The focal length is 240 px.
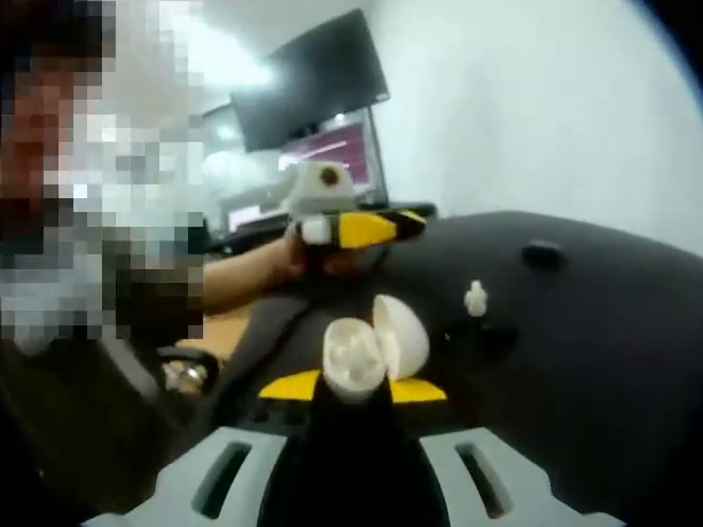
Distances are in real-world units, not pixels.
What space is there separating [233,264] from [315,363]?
221mm

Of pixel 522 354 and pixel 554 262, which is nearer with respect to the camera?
pixel 522 354

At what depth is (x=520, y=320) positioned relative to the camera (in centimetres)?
14.5

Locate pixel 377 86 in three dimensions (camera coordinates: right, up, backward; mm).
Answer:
(71, 487, -536)

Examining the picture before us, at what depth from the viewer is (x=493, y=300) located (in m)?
0.183

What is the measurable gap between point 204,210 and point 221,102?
4.339ft

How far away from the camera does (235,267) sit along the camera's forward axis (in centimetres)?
30.6

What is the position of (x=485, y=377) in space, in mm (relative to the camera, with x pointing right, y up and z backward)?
(72, -62, -106)

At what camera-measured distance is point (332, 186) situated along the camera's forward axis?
27.1 centimetres

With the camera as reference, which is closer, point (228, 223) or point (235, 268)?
point (235, 268)

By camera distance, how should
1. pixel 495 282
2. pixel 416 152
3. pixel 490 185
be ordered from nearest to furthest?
pixel 495 282
pixel 490 185
pixel 416 152

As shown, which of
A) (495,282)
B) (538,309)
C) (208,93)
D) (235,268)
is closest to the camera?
(538,309)

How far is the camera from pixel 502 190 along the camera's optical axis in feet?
2.353

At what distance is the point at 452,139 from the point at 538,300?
1.030m

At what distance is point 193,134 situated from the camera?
2193mm

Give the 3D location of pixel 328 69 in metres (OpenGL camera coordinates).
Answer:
(-0.073, 0.602, -0.574)

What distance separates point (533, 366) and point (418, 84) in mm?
1395

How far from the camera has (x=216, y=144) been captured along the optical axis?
2293 mm

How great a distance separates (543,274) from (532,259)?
4.8cm

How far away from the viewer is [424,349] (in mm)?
103

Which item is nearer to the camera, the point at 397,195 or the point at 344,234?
the point at 344,234

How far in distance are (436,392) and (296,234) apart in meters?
0.221

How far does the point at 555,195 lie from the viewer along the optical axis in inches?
18.25
